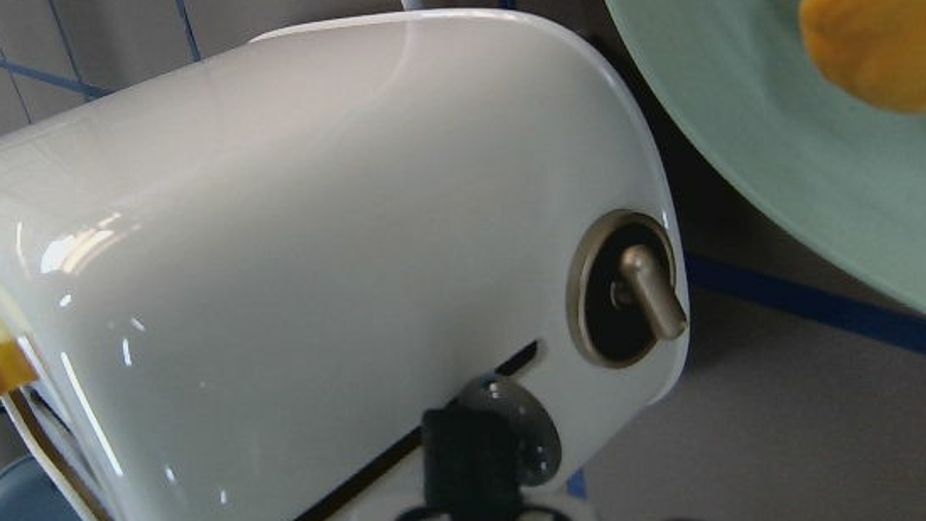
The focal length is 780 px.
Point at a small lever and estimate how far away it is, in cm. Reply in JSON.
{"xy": [648, 285], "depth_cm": 18.3}
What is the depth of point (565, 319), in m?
0.183
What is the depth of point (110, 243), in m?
0.151
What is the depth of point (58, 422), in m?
0.265
